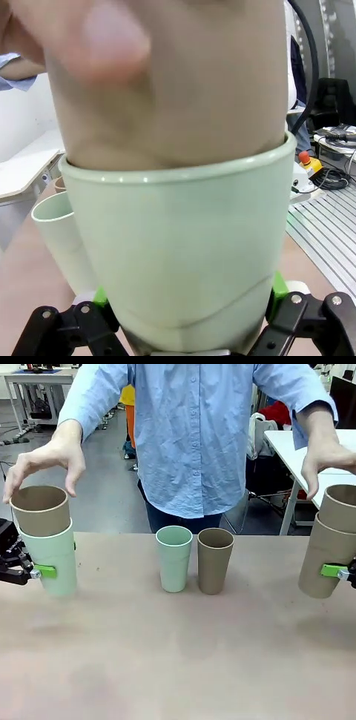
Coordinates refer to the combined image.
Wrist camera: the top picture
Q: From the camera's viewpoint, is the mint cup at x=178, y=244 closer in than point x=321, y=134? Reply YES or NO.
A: YES.
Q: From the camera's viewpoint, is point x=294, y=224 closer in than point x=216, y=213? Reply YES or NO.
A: NO.
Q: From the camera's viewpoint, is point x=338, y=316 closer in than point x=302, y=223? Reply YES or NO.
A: YES.
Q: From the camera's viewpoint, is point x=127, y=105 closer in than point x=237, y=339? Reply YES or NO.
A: YES.
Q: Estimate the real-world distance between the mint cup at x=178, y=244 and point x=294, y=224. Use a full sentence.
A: The direct distance between the mint cup at x=178, y=244 and point x=294, y=224 works out to 73.6 cm.
